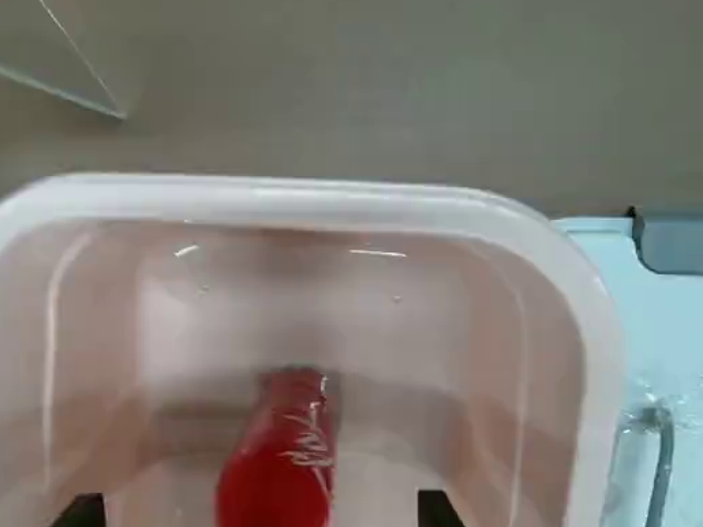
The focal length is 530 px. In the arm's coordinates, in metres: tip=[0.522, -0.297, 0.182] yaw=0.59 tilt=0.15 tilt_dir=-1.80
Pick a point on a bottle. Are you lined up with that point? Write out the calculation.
Bottle: at (273, 497)
Spot straight below the gripper: (312, 339)
Offset right in the picture ≈ -0.004 m
Offset up in the picture ≈ -0.028 m
Picture right, in the arm's axes = (cos(yaw), sin(yaw)) = (cos(0.59), sin(0.59)) = (0.831, 0.556)
Picture up, in the arm's axes = (-sin(yaw), cos(yaw)) = (-0.556, 0.831)
Move = offset right · picture right + offset up · picture up = -0.004 · (0.831, 0.556) + (-0.028) · (-0.556, 0.831) = (0.012, -0.025) m
Target = tip + move = (0.522, -0.297) + (0.012, -0.025) = (0.534, -0.322) m
Length of the move = √(0.012² + (-0.025)²) = 0.028 m
Lined up (within 0.02 m)? 0.028 ≥ 0.02, so no
